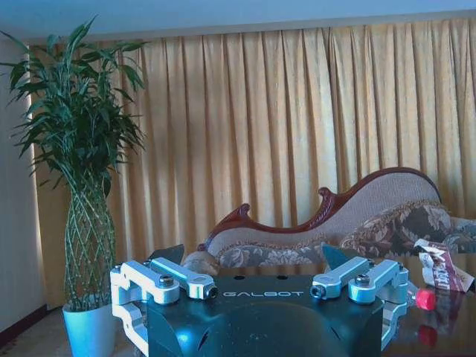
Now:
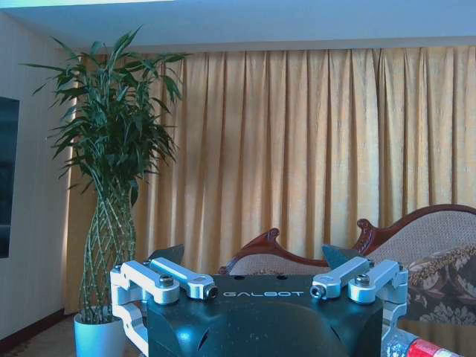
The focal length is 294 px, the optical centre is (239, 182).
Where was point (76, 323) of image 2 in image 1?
[65, 313]
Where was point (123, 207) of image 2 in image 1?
[98, 199]
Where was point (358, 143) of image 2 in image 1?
[314, 118]
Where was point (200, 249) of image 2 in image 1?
[177, 231]
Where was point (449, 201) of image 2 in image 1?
[396, 165]
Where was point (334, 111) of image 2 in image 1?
[291, 90]
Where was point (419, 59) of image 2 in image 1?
[364, 37]
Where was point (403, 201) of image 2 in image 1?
[357, 168]
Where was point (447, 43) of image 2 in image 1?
[387, 21]
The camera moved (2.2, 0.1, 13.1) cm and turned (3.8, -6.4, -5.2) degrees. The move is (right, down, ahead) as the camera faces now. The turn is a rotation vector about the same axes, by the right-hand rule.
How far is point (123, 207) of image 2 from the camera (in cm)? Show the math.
Same point in image 1: (98, 199)
Lens distortion: small
Corrected for the turn = (98, 199) rotated by (-3.8, 6.4, 5.2) degrees = (134, 207)
Shift in x = 134 - 123 = 11 px
Pixels from centre = 134 - 239 = -105 px
Depth = (focal length * move right - pixels from centre * move ahead) / shift = (294 * 2.2 - (-105) * 13.1) / 11 = (646.8 - (-1375.5)) / 11 = 2022.3 / 11 = 183.8 cm
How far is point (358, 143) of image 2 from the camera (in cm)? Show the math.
Same point in image 1: (314, 118)
Lens distortion: small
Corrected for the turn = (314, 118) rotated by (-3.8, 6.4, 5.2) degrees = (354, 145)
Shift in x = 354 - 358 = -4 px, too small to triangulate
Depth: about 237.1 cm
